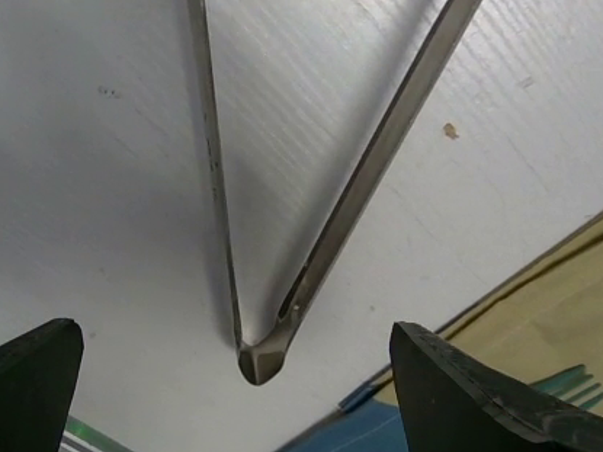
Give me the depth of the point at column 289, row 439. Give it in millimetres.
About 277 millimetres.

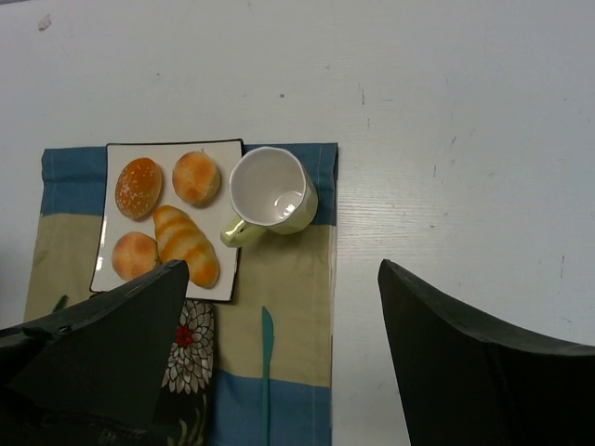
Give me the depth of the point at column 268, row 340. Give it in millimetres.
About 451 millimetres.

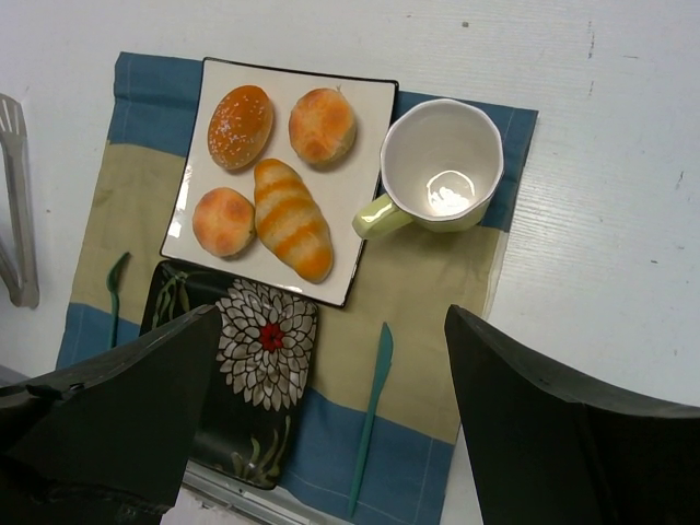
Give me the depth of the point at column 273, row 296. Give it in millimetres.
About 417 millimetres.

